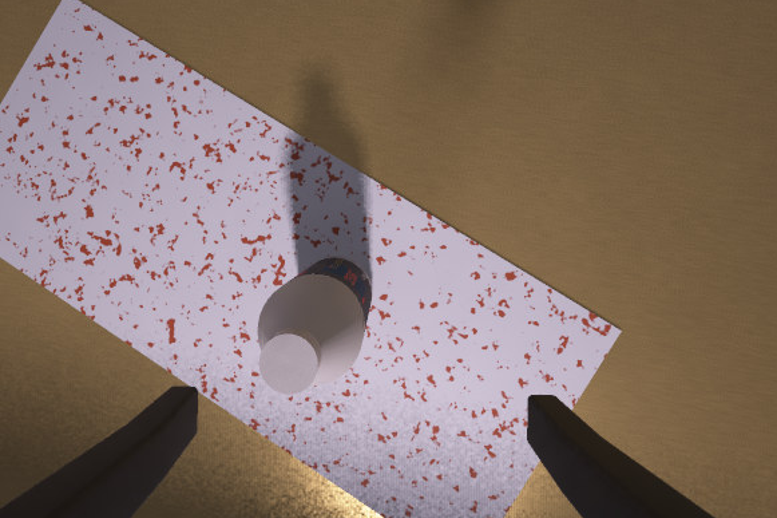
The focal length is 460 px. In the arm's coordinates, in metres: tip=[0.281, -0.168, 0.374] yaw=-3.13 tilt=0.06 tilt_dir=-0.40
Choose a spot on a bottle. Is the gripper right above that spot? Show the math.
Bottle: pixel (318, 317)
Going straight down, the gripper lands at: (381, 279)
Offset right in the image: about -0.032 m
Offset up in the image: about 0.002 m
Image right, in the arm's axes = (cos(yaw), sin(yaw)) = (cos(-3.13), sin(-3.13)) = (-1.000, -0.012)
Image up, in the arm's axes = (-sin(yaw), cos(yaw)) = (0.012, -1.000)
Move = offset right * image right + offset up * image up = -0.032 * (-1.000, -0.012) + 0.002 * (0.012, -1.000) = (0.032, -0.002) m
Target = tip + move = (0.281, -0.168) + (0.032, -0.002) = (0.313, -0.170) m
Length of the move = sqrt(0.032^2 + (-0.002)^2) = 0.032 m
Lined up (within 0.02 m)? 0.032 >= 0.02, so no
